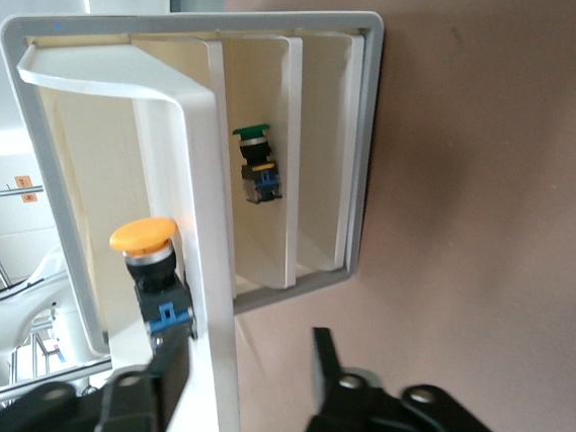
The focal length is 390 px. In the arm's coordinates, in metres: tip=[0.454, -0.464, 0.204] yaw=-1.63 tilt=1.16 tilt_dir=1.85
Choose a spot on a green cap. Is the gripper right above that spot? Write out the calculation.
Green cap: pixel (251, 132)
Spot straight below the gripper: (557, 252)
Offset right in the image ≈ -0.240 m
Offset up in the image ≈ 0.046 m
Image right, in the arm's axes = (cos(yaw), sin(yaw)) = (cos(-1.63), sin(-1.63)) = (-0.059, -0.998)
Image up, in the arm's axes = (-sin(yaw), cos(yaw)) = (0.998, -0.059)
Move = offset right * image right + offset up * image up = -0.240 * (-0.059, -0.998) + 0.046 * (0.998, -0.059) = (0.060, 0.237) m
Goal = tip + move = (0.454, -0.464) + (0.060, 0.237) = (0.514, -0.227) m
Distance to move = sqrt(0.060^2 + 0.237^2) = 0.244 m
Lined up (within 0.02 m)? 0.244 >= 0.02, so no
